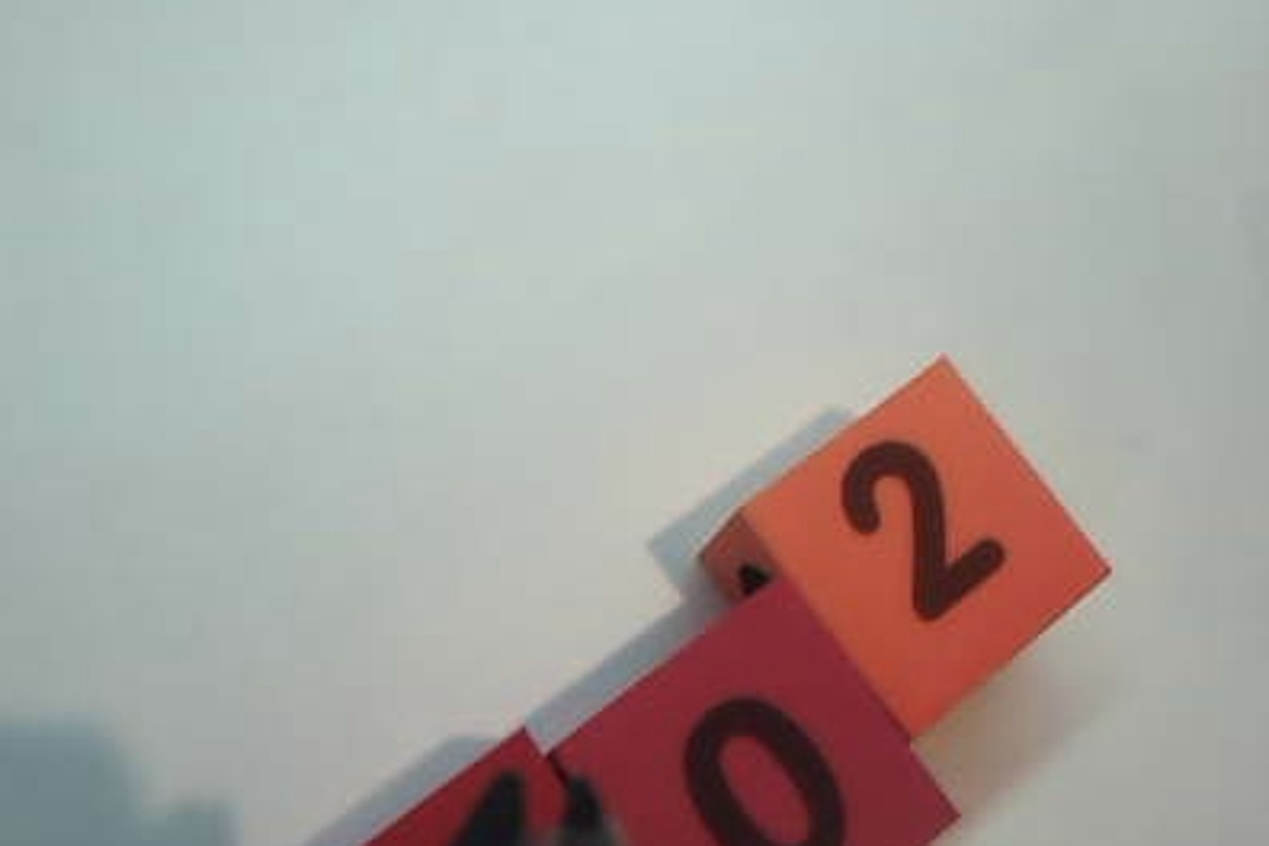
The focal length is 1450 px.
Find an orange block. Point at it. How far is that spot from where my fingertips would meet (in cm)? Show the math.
Where the fingertips would meet: at (539, 837), depth: about 9.5 cm
Orange block: at (914, 530), depth: about 26.4 cm
Ahead = object depth - fingertip depth = 26.4 - 9.5 = 16.9 cm
Right of the fingertips: about 5.2 cm
Down from the fingertips: about 1.2 cm
Straight-line distance = sqrt(ahead^2 + right^2 + down^2) = sqrt(16.9^2 + 5.2^2 + 1.2^2) = 17.7 cm
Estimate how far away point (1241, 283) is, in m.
0.348
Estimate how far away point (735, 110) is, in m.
0.347
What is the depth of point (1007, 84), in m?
0.360
